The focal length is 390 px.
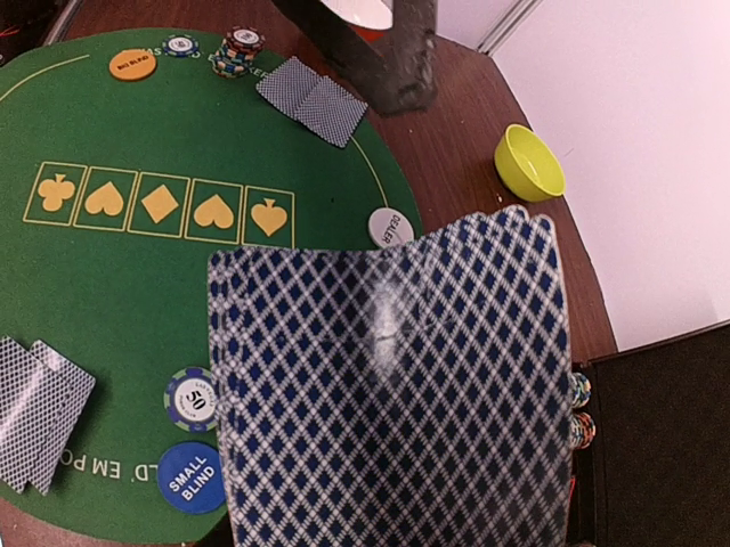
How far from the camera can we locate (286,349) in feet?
0.214

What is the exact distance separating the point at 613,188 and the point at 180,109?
0.576m

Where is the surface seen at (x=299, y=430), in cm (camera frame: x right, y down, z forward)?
(-1.2, 2.7, 6.0)

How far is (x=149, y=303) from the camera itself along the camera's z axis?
238mm

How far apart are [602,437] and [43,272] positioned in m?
0.529

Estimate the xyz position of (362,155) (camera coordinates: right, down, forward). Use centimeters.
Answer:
(-0.8, -11.7, 38.2)

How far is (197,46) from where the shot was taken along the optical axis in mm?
344

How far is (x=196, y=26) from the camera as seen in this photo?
359 millimetres

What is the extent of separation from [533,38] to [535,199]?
1.276ft

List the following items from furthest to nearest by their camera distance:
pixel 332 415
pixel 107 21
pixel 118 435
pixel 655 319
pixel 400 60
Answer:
pixel 655 319 → pixel 107 21 → pixel 118 435 → pixel 400 60 → pixel 332 415

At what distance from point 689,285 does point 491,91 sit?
442 mm

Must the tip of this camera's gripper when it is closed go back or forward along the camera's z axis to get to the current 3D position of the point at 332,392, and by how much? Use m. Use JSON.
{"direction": "back", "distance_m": 0.028}

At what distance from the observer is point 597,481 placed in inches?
12.54

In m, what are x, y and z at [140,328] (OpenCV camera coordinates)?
(-0.154, 0.039, 0.228)

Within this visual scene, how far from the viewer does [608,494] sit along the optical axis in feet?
1.023

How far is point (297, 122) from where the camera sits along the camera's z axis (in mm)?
362

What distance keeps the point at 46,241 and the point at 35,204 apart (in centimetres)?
3.5

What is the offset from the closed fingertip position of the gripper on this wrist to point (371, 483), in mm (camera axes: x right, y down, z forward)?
(-1, -19, -33)

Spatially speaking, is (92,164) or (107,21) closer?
(92,164)

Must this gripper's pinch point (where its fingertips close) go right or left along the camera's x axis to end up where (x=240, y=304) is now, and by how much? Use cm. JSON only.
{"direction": "left", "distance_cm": 2.5}

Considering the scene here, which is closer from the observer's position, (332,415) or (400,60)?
(332,415)

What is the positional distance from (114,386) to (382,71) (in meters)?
0.240

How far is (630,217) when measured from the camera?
0.478 metres

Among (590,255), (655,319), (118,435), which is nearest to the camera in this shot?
(118,435)

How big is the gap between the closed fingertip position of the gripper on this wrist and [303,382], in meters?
0.047

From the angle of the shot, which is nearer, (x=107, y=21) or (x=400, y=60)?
(x=400, y=60)

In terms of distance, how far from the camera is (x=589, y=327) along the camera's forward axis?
46.1 cm
